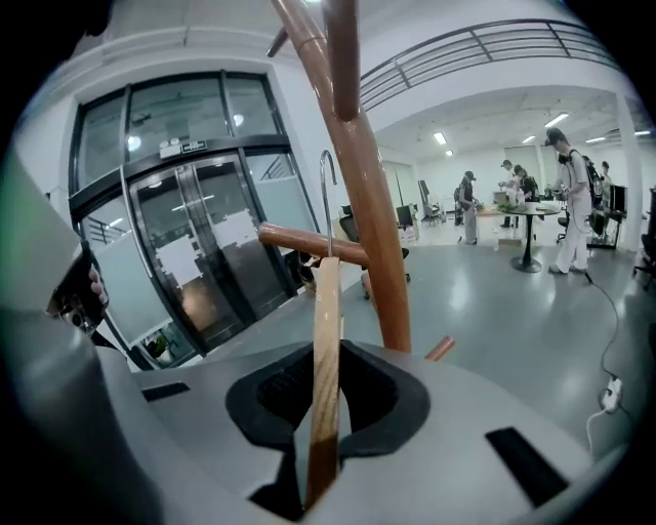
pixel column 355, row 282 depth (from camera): 2.53 m
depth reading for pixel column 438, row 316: 1.33 m
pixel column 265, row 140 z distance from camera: 2.19 m
